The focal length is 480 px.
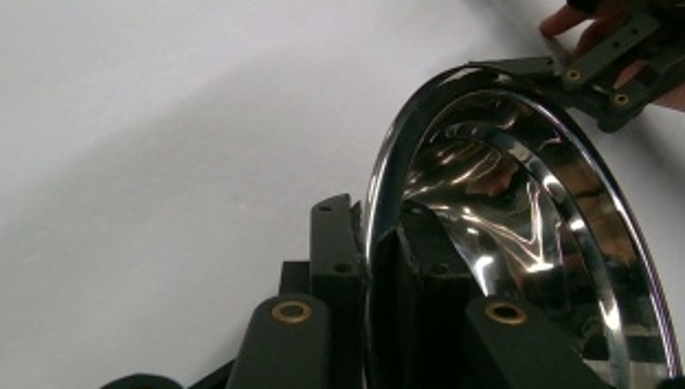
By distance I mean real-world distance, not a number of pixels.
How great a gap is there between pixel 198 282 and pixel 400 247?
83mm

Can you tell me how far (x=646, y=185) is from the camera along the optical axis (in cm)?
30.5

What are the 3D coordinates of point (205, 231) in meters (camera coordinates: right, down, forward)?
(-0.045, 0.012, 0.154)

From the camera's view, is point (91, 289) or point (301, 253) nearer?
point (91, 289)

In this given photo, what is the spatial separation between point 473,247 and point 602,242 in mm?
50

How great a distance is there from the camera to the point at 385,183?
103mm

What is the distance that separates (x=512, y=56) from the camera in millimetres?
278

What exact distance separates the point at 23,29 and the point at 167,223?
7.5 centimetres

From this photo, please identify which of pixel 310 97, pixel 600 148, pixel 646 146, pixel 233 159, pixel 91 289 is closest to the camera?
pixel 91 289

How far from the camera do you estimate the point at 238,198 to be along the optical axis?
16.4 cm

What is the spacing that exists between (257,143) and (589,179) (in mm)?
125

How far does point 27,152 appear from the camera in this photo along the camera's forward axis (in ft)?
0.443

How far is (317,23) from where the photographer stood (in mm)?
209

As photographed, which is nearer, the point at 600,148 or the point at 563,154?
the point at 563,154

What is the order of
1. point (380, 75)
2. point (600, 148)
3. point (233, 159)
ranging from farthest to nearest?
point (600, 148) → point (380, 75) → point (233, 159)

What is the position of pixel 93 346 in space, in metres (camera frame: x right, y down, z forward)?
(-0.069, 0.042, 0.127)

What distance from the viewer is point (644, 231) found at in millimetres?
287

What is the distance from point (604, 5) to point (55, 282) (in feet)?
0.968

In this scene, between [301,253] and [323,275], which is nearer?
[323,275]

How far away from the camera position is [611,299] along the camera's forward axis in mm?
178

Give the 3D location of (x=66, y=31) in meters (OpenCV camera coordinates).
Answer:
(-0.089, -0.052, 0.152)

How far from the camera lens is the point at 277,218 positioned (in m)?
0.169

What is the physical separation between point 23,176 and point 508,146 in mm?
161
